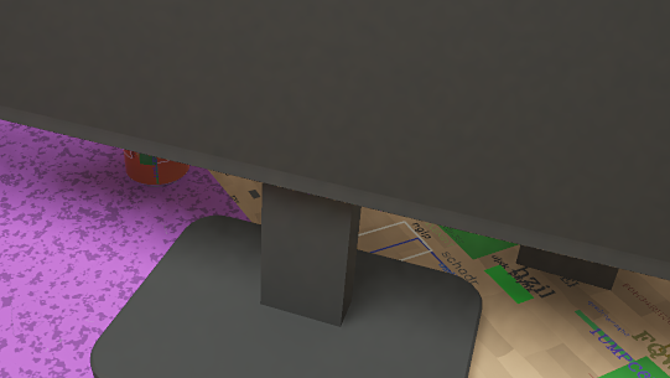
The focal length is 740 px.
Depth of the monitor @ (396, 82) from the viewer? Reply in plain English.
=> Roughly 356 mm from the viewpoint.
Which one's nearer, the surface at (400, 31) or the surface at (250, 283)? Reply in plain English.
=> The surface at (400, 31).
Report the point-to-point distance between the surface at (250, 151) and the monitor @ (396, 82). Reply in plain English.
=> roughly 97 mm
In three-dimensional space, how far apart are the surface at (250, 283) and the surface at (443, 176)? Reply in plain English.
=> It comes to 181 mm.
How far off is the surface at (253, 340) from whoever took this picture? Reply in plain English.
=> Depth: 459 mm.
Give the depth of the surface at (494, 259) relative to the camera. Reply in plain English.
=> 555 mm, roughly.
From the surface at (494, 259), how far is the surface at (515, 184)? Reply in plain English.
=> Just about 197 mm.
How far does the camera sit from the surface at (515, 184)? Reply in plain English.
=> It's about 367 mm away.
